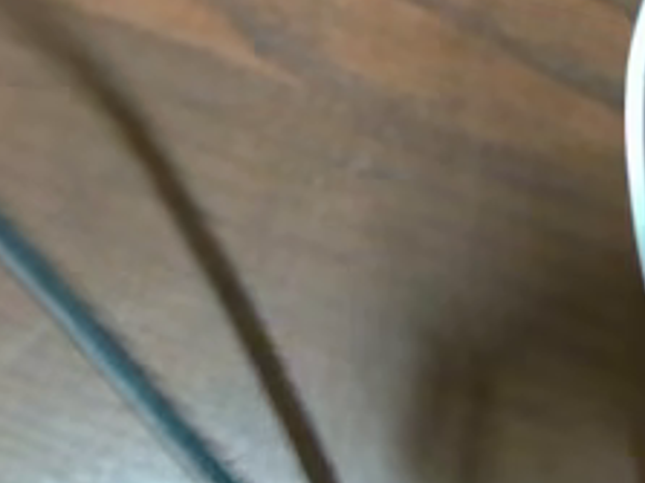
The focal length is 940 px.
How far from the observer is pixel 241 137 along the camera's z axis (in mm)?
165

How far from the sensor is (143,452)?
161 millimetres

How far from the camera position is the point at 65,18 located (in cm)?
17.4

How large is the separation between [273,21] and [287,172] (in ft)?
0.086

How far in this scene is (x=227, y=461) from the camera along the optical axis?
0.158m

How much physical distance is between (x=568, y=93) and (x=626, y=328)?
0.040m

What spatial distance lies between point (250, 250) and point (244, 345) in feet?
0.053

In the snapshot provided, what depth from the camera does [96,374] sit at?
164mm

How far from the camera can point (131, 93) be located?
170mm

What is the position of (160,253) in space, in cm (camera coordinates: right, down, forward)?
(-2.7, 0.2, 16.5)

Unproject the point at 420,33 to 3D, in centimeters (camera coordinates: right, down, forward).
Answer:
(1.7, -3.5, 16.2)

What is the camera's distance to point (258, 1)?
168 millimetres

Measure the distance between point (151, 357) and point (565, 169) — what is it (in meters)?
0.076

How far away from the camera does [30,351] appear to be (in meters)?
0.167

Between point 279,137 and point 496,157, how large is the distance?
0.037 metres

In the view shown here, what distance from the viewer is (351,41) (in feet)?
0.538

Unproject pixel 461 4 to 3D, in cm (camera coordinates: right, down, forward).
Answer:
(2.4, -4.0, 16.1)

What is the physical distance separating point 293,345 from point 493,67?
0.057 metres
